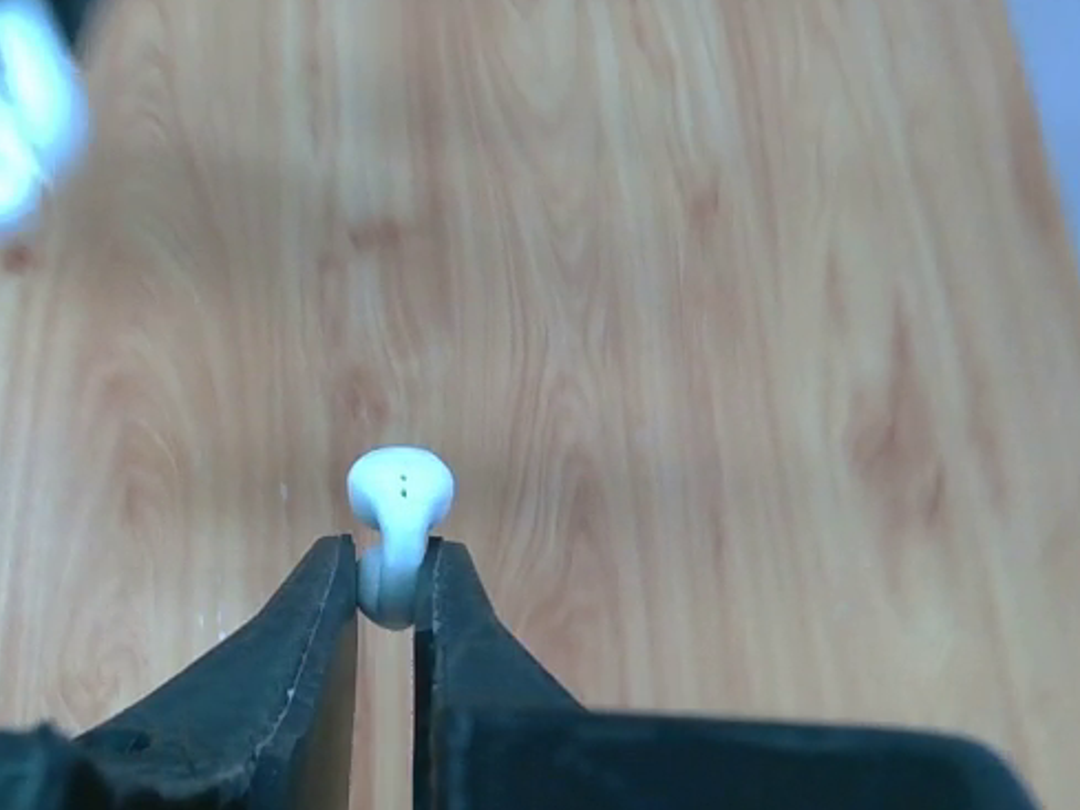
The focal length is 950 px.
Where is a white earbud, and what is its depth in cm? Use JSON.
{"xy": [400, 484], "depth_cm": 13.5}
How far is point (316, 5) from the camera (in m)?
0.507
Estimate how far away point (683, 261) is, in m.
0.502
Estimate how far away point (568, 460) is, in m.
0.452
